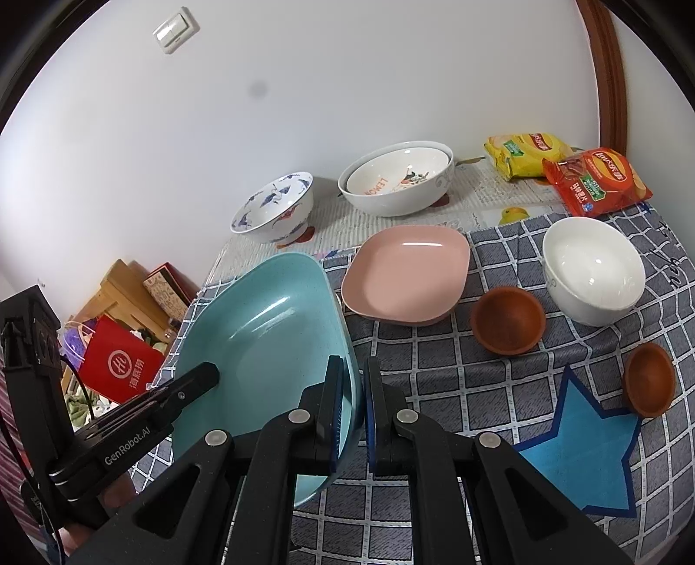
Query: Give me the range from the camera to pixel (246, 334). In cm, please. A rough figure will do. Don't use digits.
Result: Eighteen centimetres
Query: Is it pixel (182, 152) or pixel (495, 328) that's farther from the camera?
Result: Pixel (182, 152)
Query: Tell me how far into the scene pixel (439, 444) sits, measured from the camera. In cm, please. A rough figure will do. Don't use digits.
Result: Six centimetres
